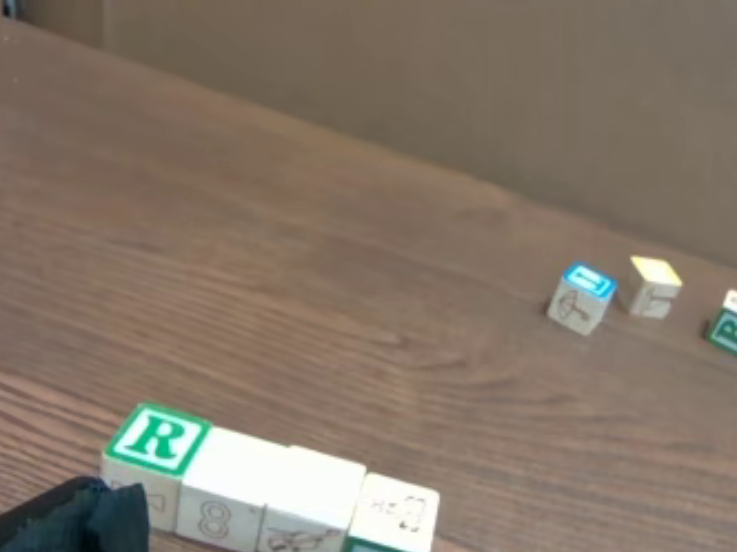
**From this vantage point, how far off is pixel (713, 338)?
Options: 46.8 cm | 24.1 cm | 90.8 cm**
46.8 cm

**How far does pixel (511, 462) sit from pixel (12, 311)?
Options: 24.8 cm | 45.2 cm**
24.8 cm

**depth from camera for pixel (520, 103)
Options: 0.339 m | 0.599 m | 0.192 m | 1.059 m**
0.599 m

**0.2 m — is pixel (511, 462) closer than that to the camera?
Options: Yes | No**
No

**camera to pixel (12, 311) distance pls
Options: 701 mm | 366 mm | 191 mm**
366 mm

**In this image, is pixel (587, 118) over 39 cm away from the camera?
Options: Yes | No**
Yes

